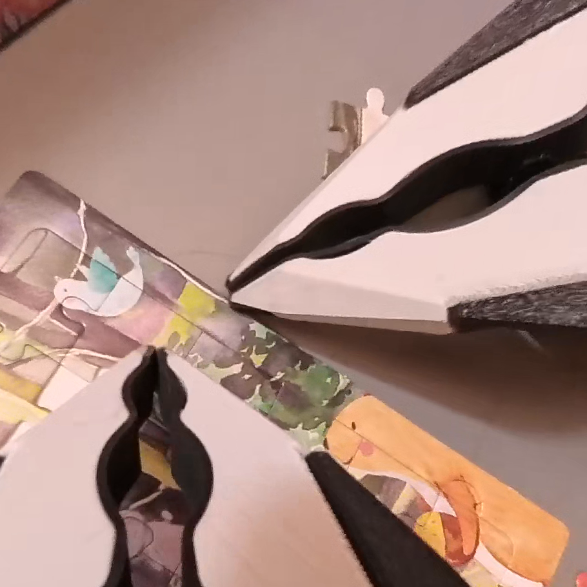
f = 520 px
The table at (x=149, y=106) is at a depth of 18.8 centimetres.
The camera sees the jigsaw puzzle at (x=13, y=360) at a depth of 13.8 centimetres.
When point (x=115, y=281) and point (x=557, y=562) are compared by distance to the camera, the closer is point (x=115, y=281).
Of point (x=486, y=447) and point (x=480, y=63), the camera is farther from point (x=486, y=447).
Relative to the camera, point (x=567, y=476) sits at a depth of 20.0 centimetres.
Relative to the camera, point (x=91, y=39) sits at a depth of 18.9 centimetres.
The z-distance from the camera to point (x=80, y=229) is 16.2 centimetres.
